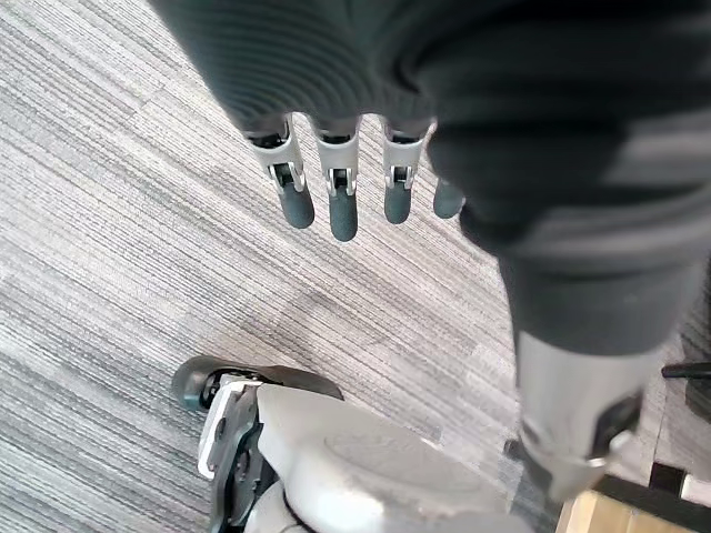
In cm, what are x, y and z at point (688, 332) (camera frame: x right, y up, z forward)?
(59.0, -10.5, 60.9)

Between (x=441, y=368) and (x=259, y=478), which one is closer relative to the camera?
(x=259, y=478)

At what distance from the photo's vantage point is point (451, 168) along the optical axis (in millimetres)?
54

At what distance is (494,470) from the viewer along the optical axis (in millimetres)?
457

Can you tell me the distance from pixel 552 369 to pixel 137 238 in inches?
17.56

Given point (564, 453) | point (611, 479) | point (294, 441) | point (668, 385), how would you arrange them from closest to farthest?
point (564, 453) < point (294, 441) < point (611, 479) < point (668, 385)

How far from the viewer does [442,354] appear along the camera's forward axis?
1.524ft

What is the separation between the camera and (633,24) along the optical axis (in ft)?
0.121

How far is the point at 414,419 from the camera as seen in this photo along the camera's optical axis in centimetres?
43.7

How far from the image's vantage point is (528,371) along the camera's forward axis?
0.066 meters

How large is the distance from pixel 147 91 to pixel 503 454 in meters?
0.664

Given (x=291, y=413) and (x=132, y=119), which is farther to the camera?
(x=132, y=119)

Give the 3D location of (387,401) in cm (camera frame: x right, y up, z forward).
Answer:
(2.8, -16.2, 43.0)

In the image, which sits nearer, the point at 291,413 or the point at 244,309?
the point at 291,413

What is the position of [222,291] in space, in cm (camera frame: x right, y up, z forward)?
(-17.1, -1.9, 40.1)

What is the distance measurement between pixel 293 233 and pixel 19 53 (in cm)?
37.7

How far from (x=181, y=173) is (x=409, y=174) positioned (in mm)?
362

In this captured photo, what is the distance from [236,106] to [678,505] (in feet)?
1.365

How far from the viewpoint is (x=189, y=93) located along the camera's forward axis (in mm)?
425

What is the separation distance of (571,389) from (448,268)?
44.0 centimetres

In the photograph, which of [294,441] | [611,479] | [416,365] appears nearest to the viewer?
[294,441]

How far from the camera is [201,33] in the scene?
5.9 cm

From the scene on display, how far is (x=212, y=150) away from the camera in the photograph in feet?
1.388
